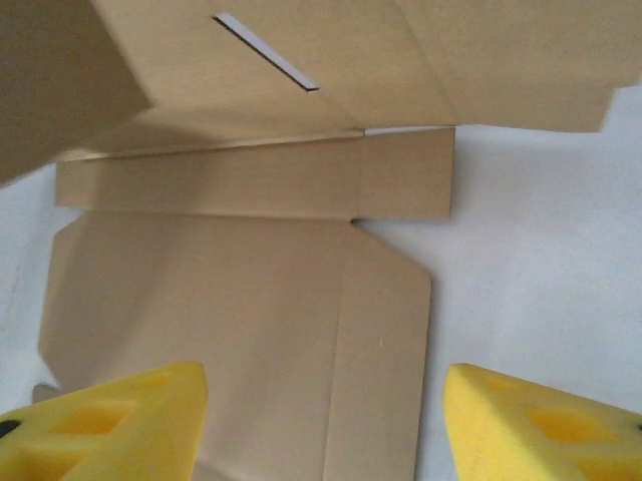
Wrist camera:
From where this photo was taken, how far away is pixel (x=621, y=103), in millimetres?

171 mm

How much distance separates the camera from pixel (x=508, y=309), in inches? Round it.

7 in

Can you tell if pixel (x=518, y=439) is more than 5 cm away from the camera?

yes

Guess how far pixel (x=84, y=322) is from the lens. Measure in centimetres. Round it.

34 cm

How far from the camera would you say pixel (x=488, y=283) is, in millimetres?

187 mm

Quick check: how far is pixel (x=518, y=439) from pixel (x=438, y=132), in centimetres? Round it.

18 cm

